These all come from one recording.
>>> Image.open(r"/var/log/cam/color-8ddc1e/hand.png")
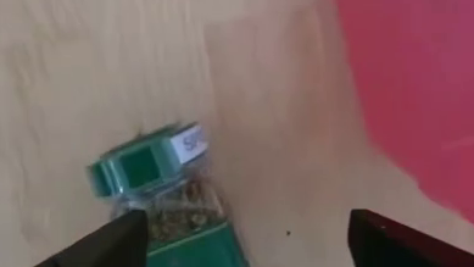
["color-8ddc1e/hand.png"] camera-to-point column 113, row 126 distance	165 mm
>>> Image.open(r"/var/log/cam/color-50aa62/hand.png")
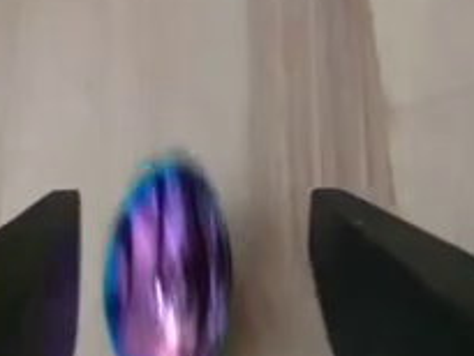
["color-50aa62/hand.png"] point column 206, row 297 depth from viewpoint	115 mm
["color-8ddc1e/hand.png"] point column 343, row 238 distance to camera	175 mm
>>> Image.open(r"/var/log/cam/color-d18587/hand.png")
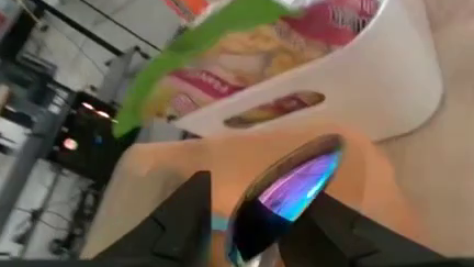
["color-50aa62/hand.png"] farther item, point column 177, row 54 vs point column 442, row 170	Point column 177, row 54
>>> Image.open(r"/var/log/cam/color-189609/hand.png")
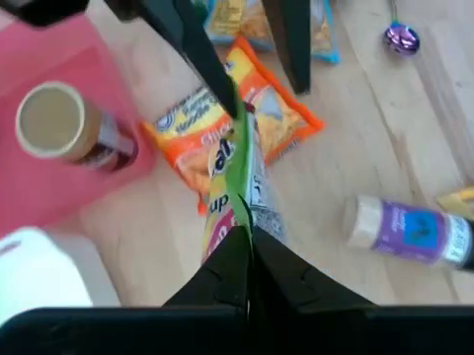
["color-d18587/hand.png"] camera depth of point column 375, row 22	132 mm
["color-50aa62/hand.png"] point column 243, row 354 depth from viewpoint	115 mm
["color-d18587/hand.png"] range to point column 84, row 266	34 mm
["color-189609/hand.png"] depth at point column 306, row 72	130 mm
